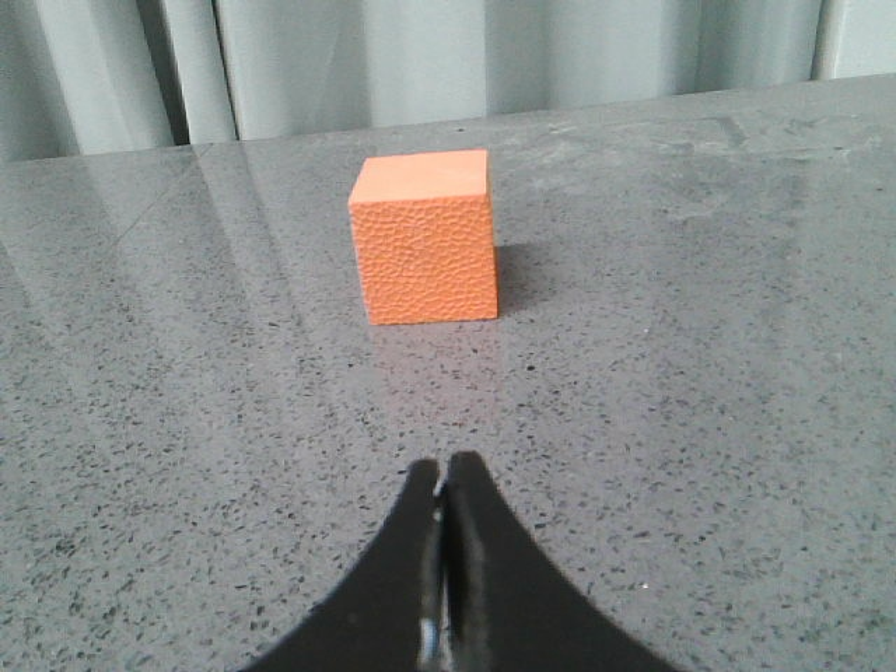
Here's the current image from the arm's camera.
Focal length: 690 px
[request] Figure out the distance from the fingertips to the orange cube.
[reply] Approximately 0.183 m.
